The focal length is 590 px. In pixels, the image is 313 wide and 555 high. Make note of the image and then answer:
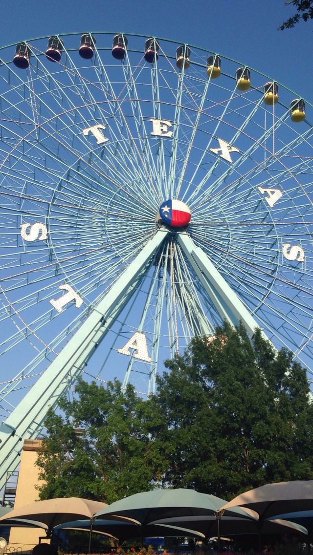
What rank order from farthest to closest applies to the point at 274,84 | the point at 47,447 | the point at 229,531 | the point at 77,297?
the point at 274,84, the point at 77,297, the point at 47,447, the point at 229,531

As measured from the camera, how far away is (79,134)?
25016 mm

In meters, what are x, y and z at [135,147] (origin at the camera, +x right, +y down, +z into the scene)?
(-0.93, -5.79, 26.16)

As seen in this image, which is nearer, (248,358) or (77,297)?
(248,358)

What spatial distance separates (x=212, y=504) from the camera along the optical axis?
499 inches

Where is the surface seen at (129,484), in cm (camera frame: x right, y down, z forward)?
(-80, 609, 1720)

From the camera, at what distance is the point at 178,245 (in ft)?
87.1

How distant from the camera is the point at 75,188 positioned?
24.8 metres

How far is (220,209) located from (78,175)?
6648mm

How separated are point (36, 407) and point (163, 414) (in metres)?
4.47

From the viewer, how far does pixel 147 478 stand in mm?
17531

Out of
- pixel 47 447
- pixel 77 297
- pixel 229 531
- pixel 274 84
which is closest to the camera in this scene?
pixel 229 531

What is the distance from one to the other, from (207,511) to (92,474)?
565cm

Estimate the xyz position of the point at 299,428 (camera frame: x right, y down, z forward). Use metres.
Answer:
(4.21, 4.45, 17.23)

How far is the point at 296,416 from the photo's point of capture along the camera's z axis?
1777 centimetres

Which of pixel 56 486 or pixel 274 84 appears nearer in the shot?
pixel 56 486

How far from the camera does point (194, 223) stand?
26.4 metres

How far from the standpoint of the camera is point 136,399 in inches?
781

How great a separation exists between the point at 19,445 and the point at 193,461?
6.26 meters

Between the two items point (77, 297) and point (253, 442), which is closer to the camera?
point (253, 442)

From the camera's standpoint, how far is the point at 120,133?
84.9ft

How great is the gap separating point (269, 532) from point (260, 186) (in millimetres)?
15700

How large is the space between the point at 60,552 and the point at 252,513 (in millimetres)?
4606
